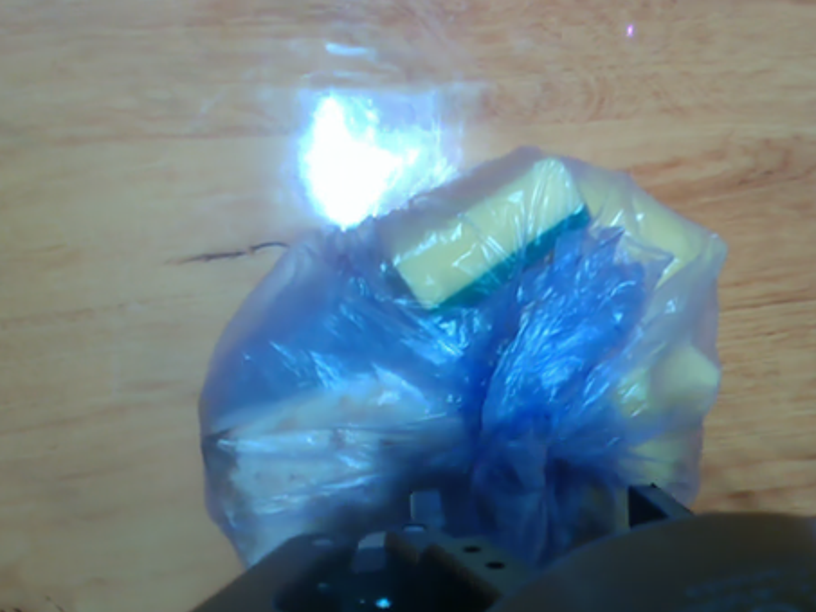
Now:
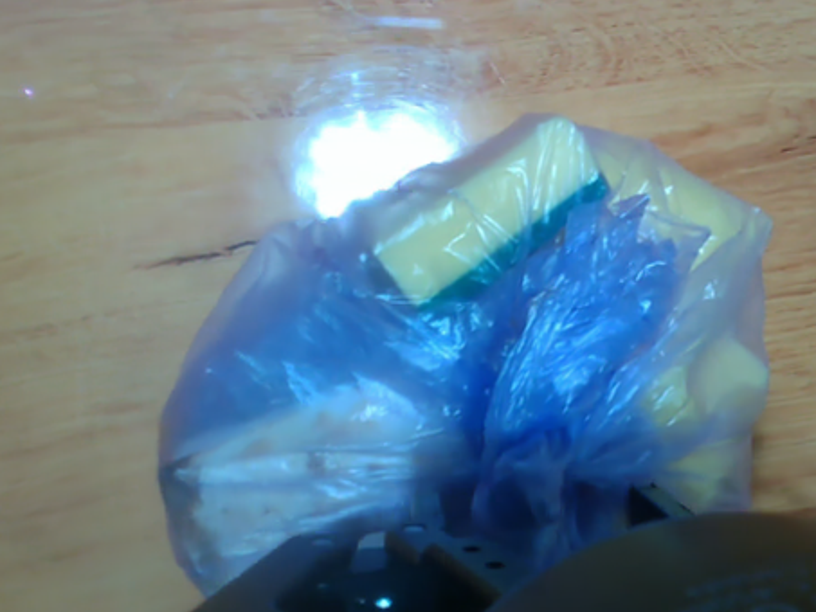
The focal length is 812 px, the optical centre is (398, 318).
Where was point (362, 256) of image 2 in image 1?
[383, 266]
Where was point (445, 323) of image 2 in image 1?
[452, 325]
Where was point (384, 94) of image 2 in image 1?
[394, 119]
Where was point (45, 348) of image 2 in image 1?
[84, 331]
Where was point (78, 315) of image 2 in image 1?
[114, 303]
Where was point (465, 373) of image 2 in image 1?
[466, 367]
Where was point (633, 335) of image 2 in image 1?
[606, 341]
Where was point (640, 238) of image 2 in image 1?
[615, 260]
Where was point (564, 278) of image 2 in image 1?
[552, 291]
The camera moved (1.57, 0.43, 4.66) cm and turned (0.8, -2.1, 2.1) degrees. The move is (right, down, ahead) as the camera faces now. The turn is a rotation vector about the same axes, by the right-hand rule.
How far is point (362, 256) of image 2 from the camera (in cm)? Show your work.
In image 1: (383, 266)
Lens distortion: small
Without the rotation = (383, 266) rotated by (-0.8, 2.1, -2.1) degrees = (411, 277)
Shift in x = 411 - 362 = 49 px
Pixels from centre = 411 - 398 = 13 px
Depth = (focal length * move right - pixels from centre * move ahead) / shift = (812 * 1.57 - 13 * 4.66) / 49 = (1274.84 - 60.58) / 49 = 1214.26 / 49 = 24.8 cm
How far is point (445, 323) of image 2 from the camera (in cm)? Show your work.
In image 1: (452, 325)
Lens distortion: small
Without the rotation = (452, 325) rotated by (-0.8, 2.1, -2.1) degrees = (482, 334)
Shift in x = 482 - 445 = 37 px
Pixels from centre = 482 - 398 = 84 px
Depth = (focal length * move right - pixels from centre * move ahead) / shift = (812 * 1.57 - 84 * 4.66) / 37 = (1274.84 - 391.44) / 37 = 883.4 / 37 = 23.9 cm
